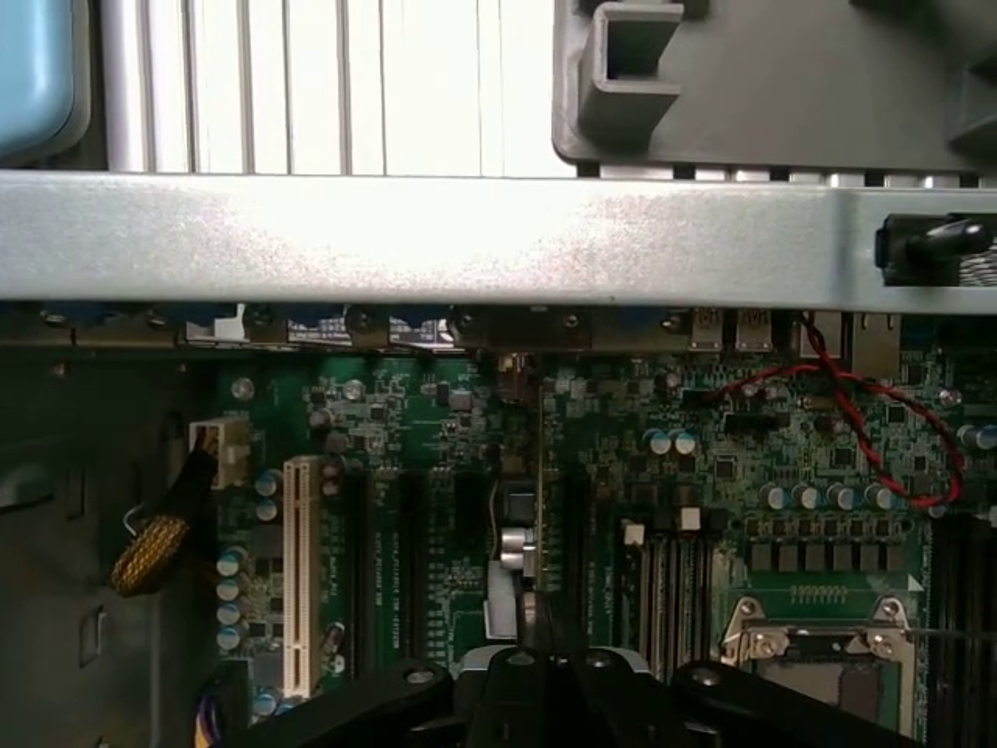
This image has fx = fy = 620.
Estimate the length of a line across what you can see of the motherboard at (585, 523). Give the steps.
Physical size ≈ 27.7 cm
Edges: (218, 517), (933, 530)
Size in the image = √((933 - 218)² + (530 - 517)²) = 715 px
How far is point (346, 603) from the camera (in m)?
0.23
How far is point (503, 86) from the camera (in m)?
0.25
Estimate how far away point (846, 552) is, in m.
0.23
